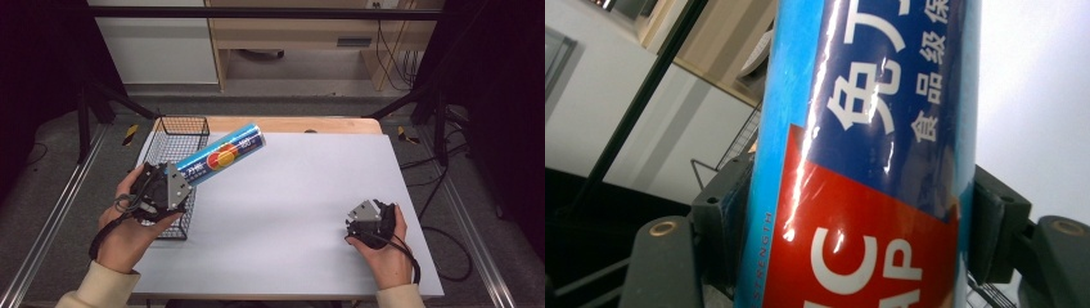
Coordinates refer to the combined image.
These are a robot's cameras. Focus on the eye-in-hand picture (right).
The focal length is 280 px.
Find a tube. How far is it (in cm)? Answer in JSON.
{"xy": [867, 147], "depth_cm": 6.0}
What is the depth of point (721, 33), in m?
1.239
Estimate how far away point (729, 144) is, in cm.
145.0
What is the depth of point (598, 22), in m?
1.045
